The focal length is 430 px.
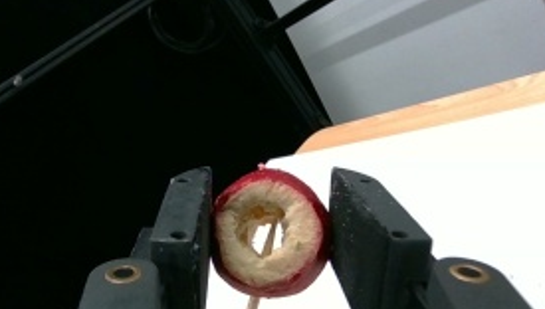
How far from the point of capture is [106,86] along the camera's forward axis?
51.16 inches

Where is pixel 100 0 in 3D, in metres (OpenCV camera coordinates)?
(-0.532, -0.473, 1.307)

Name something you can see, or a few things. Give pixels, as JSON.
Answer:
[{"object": "cored red fruit", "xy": [270, 238]}]

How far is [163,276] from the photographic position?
70 mm

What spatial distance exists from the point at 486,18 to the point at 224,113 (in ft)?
2.926

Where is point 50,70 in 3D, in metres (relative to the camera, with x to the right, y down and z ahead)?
(-0.633, -0.240, 1.188)

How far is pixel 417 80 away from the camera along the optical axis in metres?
1.641

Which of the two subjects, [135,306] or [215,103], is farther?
[215,103]

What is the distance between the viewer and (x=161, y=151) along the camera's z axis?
1.394 meters

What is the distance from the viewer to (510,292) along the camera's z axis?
66 mm

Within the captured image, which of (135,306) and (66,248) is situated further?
(66,248)

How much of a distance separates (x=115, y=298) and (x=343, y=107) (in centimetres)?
184.1

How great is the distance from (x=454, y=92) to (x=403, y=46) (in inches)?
9.53

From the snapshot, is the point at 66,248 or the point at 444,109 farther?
the point at 66,248

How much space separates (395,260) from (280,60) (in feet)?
5.061

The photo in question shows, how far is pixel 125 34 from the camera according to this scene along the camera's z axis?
1.353 m

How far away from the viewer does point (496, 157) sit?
0.333 meters

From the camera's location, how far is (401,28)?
1.575 metres
